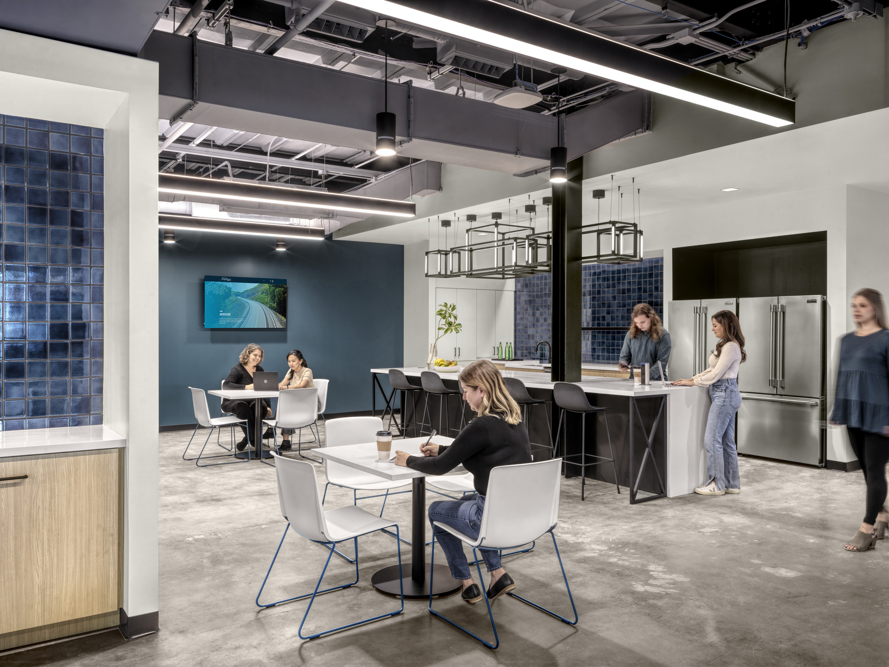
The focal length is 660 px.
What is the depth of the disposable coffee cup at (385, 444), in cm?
342.8
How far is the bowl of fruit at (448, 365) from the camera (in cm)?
806.2
